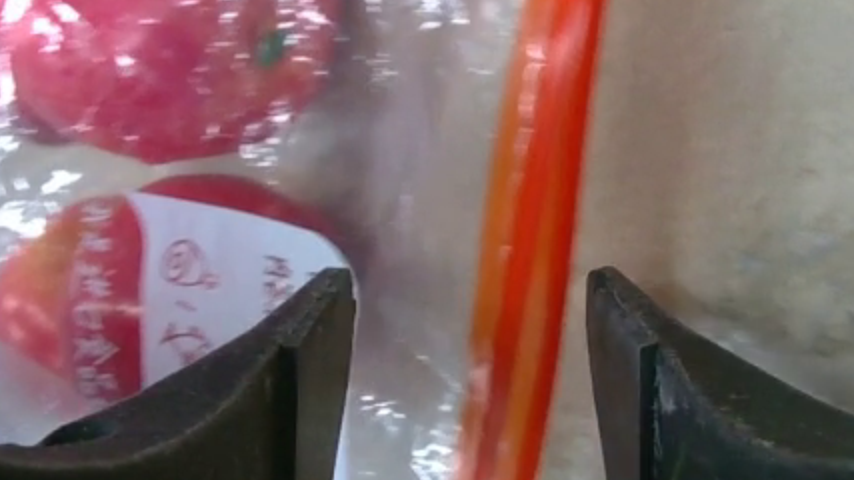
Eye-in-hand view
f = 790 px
(1) What's the fingertip-to-target distance if the target is the orange zip strip seen at column 535, row 171 in inches? Just the number.
Solution: 1.0
